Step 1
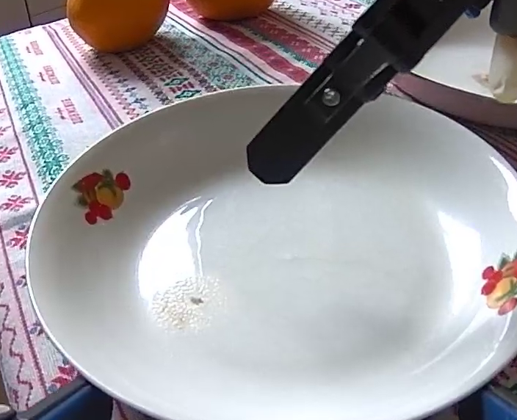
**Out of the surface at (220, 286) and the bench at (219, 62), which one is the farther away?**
The bench at (219, 62) is the more distant one.

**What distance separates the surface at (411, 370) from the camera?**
Close to 150 millimeters.

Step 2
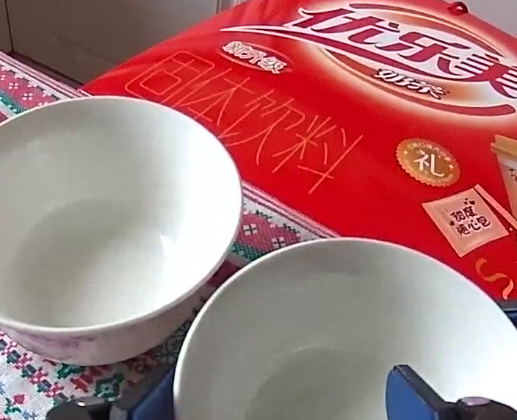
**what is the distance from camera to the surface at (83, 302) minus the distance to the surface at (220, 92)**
Depth difference is -121 millimeters.

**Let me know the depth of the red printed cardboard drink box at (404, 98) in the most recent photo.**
355 millimeters, roughly.

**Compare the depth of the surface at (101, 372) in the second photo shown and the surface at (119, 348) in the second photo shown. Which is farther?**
The surface at (101, 372) in the second photo shown is deeper.

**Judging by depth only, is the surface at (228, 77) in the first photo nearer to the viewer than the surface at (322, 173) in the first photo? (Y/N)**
N

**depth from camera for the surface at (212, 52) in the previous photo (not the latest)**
About 382 millimeters.

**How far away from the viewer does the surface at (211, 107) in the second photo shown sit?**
322 millimeters, roughly.

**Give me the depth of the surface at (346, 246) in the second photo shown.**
That's 174 millimeters.

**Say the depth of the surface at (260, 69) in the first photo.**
Estimated at 354 millimeters.

